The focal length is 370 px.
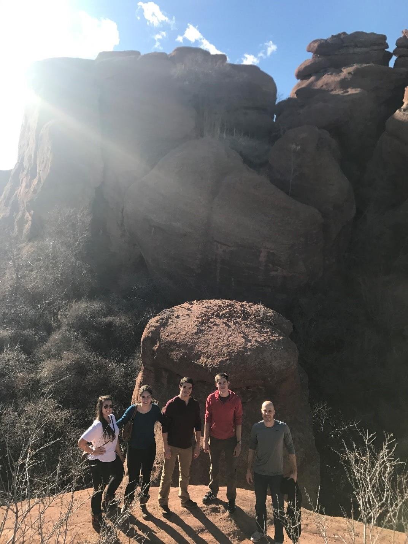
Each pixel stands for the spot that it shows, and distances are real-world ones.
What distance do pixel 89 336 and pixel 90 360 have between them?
3.01 feet

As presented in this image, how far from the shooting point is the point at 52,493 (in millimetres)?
5391

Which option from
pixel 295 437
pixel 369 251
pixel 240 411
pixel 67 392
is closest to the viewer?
pixel 240 411

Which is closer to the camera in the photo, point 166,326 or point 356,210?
point 166,326

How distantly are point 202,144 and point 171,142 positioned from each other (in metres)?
1.93

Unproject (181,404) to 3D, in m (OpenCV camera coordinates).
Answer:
(-0.21, 1.23, 3.41)

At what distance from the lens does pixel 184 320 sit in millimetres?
5840

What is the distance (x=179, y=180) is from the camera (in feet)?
32.2

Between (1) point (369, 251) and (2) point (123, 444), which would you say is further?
(1) point (369, 251)

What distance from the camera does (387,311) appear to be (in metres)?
8.67

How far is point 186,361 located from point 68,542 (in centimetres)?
261

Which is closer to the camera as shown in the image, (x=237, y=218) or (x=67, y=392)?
(x=67, y=392)

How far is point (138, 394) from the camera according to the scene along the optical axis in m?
5.70

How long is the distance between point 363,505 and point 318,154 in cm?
928

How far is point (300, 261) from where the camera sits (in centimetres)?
913

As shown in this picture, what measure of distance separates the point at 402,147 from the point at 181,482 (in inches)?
437

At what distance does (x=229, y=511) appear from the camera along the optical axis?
11.3 feet

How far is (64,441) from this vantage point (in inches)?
239

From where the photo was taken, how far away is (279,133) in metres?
13.7

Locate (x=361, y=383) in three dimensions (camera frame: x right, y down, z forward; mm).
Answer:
(3236, 2303, 7578)

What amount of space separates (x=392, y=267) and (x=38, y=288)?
9.91 metres

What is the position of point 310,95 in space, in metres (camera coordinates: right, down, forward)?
(4.10, -6.76, 14.12)

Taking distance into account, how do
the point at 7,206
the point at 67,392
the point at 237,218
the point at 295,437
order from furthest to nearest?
the point at 7,206 > the point at 237,218 > the point at 67,392 > the point at 295,437
